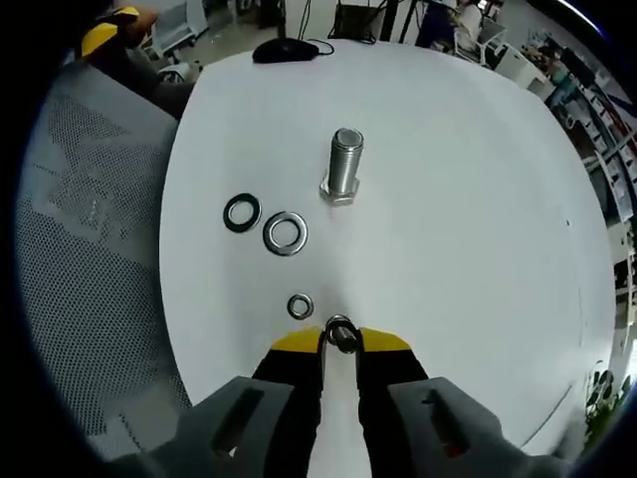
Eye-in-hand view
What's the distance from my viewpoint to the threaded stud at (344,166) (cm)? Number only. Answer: 13.4
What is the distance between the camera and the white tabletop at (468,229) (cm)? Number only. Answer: 18.0
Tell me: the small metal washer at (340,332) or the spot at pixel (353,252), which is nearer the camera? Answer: small metal washer at (340,332)
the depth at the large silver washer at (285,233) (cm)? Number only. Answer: 16.8
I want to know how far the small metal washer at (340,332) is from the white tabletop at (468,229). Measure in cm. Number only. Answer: 15.8
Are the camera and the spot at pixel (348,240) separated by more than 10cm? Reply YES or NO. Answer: YES
